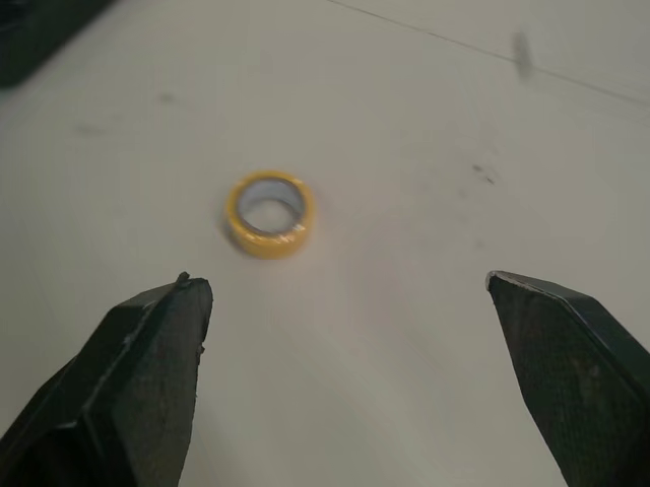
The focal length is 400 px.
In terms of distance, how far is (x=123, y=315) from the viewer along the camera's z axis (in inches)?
2.80

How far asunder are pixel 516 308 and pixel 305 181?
0.168m

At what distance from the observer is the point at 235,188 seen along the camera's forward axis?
0.217 metres

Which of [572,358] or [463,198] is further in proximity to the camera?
[463,198]

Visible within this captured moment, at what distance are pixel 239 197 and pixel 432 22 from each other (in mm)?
221

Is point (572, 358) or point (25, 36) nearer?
point (572, 358)

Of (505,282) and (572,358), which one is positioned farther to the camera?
(505,282)

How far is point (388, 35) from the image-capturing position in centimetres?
30.3

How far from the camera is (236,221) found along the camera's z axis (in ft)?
0.682

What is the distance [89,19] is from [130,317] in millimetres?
304

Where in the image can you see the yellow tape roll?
(268, 214)

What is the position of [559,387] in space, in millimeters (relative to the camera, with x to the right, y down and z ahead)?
(43, 26, 72)

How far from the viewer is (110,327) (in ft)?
0.222

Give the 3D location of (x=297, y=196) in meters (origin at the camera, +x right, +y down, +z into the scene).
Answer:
(-0.013, -0.026, 0.223)

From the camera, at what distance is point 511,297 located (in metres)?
0.090

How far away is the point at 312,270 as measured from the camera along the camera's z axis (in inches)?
8.38

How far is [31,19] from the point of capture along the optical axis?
9.87 inches

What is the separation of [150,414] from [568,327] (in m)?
0.071
